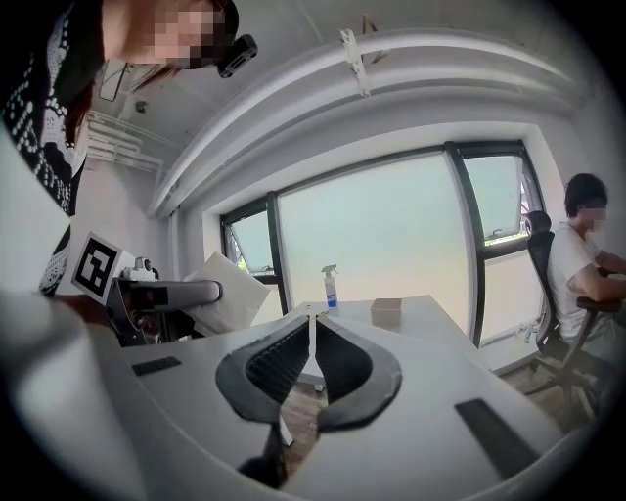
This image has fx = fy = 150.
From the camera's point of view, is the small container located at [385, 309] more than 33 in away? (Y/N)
N.
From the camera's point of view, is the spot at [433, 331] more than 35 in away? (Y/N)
N.
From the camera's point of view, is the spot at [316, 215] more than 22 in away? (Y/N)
Y.
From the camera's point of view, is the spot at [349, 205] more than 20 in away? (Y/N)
Y.
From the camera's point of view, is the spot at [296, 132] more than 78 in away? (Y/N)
N.
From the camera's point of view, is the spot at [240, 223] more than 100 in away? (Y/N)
N.
